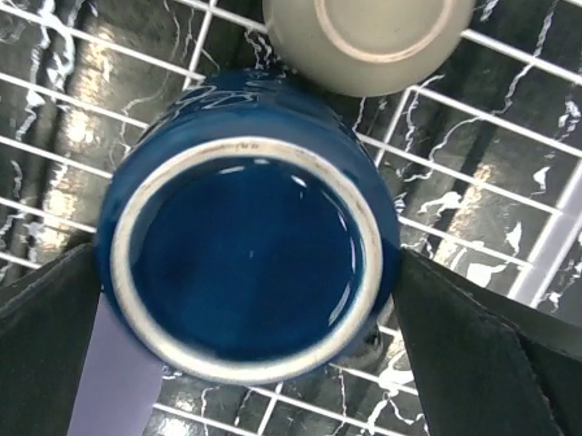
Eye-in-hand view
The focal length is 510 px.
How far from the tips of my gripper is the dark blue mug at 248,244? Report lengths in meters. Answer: 0.018
